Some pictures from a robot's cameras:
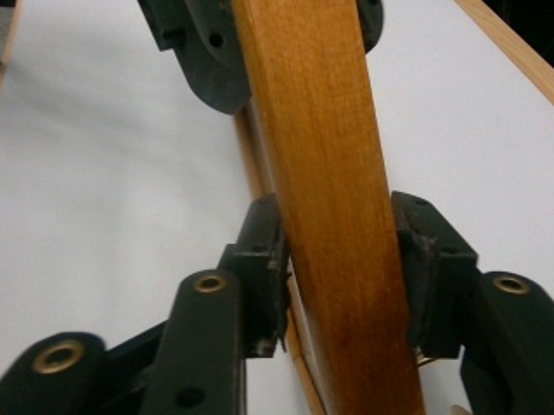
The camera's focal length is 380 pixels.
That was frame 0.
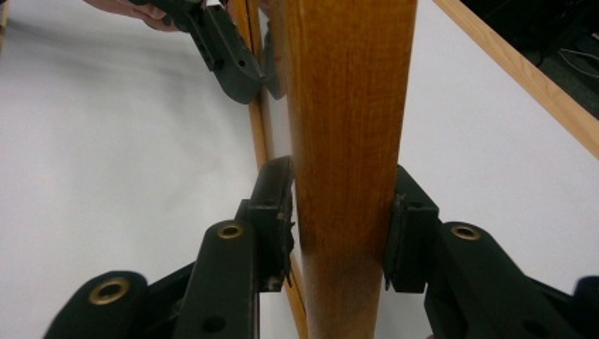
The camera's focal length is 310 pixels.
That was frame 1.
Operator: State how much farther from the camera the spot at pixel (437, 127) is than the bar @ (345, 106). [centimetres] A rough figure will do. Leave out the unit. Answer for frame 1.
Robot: 23
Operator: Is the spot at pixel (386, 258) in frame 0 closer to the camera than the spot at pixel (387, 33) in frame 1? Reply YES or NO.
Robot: NO
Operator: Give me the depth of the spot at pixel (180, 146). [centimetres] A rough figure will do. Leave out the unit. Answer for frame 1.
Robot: 25
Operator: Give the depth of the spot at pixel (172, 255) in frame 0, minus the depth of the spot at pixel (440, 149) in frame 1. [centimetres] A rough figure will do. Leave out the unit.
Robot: -4
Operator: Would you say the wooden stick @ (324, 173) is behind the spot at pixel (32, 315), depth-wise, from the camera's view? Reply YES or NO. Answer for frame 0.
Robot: NO
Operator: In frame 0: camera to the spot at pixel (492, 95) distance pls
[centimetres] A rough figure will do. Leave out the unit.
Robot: 36
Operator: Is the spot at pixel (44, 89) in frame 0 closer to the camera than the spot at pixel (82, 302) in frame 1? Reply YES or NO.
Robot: NO
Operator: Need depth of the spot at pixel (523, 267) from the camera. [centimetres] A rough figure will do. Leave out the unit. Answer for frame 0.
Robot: 25
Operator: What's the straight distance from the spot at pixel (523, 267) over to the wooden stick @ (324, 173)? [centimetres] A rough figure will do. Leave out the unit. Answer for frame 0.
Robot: 24
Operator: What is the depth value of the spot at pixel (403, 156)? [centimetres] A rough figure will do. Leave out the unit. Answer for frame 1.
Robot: 27
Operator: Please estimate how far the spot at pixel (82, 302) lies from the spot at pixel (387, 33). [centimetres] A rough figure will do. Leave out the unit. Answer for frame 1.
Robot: 7
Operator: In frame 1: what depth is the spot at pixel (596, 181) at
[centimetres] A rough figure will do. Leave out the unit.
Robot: 28
